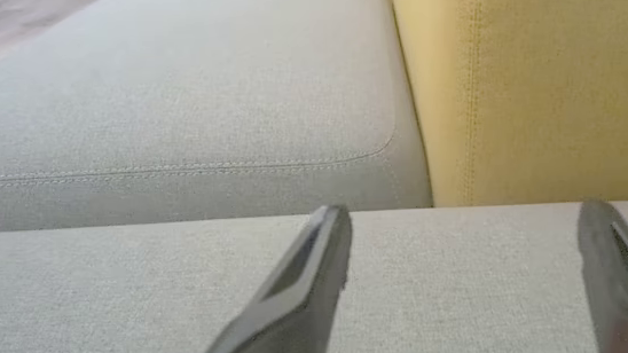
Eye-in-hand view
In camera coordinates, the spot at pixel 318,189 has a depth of 55.9 centimeters.
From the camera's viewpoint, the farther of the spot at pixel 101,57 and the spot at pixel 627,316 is the spot at pixel 101,57.
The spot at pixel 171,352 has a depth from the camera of 28.9 centimeters.
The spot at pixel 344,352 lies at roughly 27.5 centimeters from the camera.
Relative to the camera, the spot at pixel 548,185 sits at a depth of 47.6 centimeters.
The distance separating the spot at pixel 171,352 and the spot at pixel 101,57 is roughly 55.5 centimeters.
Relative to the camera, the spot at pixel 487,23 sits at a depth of 42.9 centimeters.
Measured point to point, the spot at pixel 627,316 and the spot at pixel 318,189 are 48.9 centimeters apart.
